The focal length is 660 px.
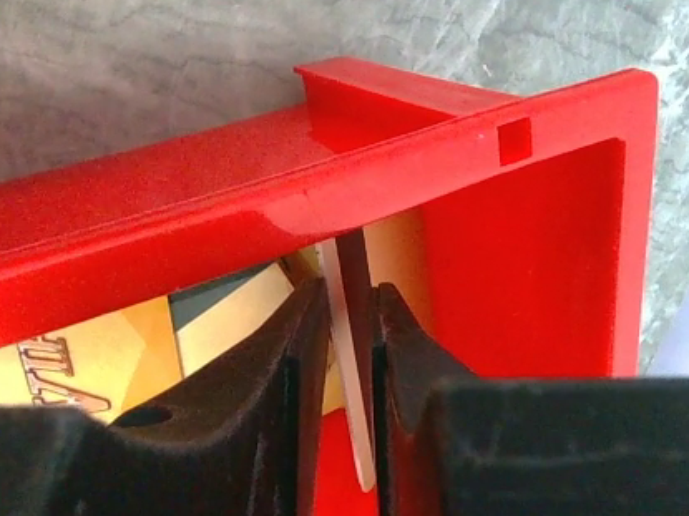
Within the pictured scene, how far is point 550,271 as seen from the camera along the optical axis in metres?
0.152

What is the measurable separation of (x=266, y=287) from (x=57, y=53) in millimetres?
73

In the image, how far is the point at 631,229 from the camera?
0.134 m

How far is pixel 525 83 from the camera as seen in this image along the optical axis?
0.658ft

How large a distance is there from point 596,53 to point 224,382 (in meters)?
0.180

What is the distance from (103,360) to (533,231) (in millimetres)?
106

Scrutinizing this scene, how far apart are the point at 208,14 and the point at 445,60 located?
7.0cm

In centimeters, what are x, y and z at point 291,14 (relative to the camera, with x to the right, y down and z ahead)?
(-1.3, -6.1, 15.9)

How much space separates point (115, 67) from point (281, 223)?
8.0 centimetres

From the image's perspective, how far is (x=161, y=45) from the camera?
5.82 inches

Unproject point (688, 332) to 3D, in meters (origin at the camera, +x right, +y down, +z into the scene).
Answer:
(0.172, 0.037, 0.322)

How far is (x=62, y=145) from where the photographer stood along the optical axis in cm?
14.6

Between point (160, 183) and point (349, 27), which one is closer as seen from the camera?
point (160, 183)

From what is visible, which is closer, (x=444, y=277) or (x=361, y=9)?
(x=361, y=9)

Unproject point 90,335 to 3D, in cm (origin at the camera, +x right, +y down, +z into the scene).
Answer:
(-5.8, 1.8, 15.4)

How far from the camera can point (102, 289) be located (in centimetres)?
8.1

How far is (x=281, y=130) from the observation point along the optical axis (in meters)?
0.152

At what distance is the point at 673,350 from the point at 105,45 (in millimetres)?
299

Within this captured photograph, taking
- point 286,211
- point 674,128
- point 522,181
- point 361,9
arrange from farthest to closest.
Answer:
point 674,128
point 361,9
point 522,181
point 286,211

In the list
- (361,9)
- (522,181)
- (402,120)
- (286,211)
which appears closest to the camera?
(286,211)

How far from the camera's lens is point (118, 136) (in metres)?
0.151

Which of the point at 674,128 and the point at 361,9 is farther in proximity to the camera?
the point at 674,128

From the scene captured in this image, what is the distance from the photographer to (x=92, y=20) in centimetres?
13.9
